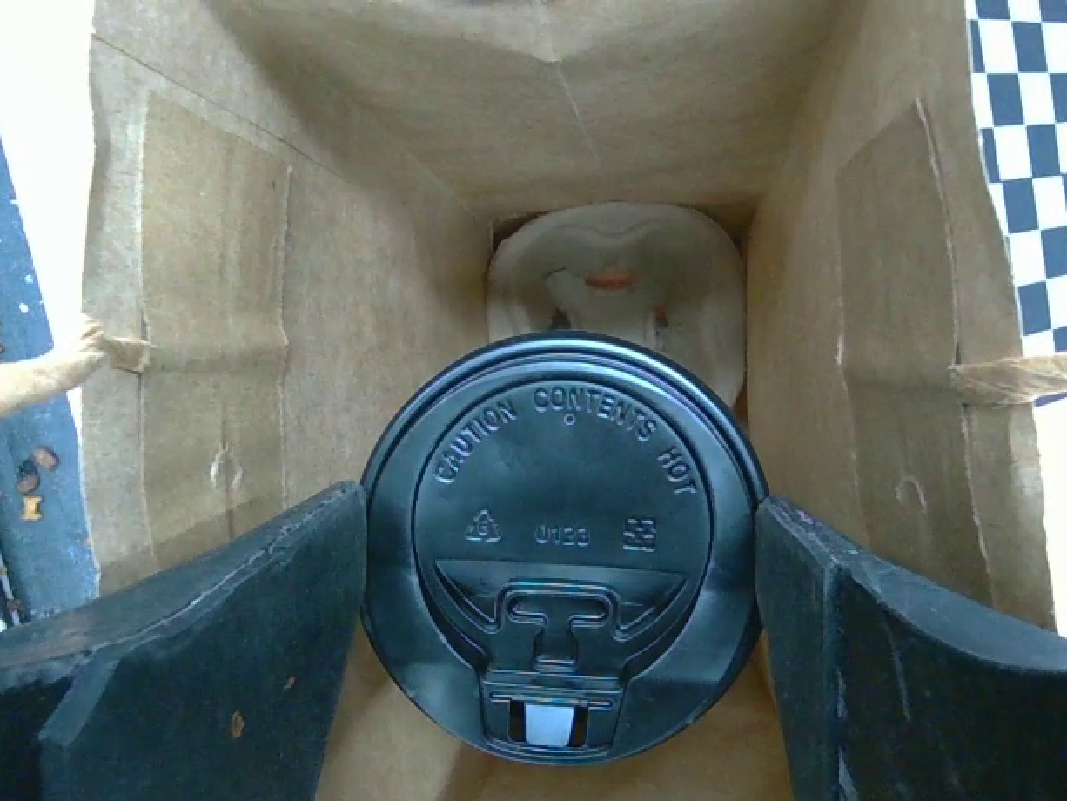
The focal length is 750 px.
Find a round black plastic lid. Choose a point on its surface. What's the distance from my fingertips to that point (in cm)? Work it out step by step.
Where the fingertips would meet: pixel (559, 504), depth ≈ 14.9 cm
Round black plastic lid: pixel (563, 479), depth ≈ 14.3 cm
Forward = object depth - fingertip depth = 14.3 - 14.9 = -0.6 cm
Right of the fingertips ≈ 0.1 cm
Down from the fingertips ≈ -0.5 cm
Total distance = √(forward² + right² + down²) = √((-0.6)² + 0.1² + (-0.5)²) = 0.8 cm
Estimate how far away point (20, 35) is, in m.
0.28
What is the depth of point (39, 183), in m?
0.28
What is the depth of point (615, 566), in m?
0.14
